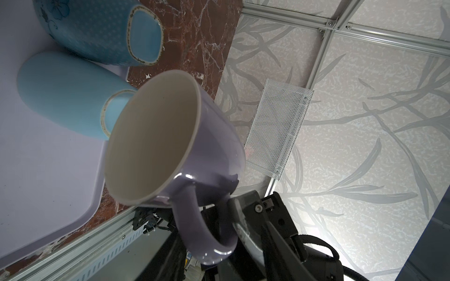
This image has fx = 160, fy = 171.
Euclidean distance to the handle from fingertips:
0.019 meters.
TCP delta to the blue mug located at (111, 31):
Left 0.104 meters, up 0.107 meters, forward 0.116 meters.
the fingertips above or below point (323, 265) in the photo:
Above.
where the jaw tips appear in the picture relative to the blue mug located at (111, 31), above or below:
Below.
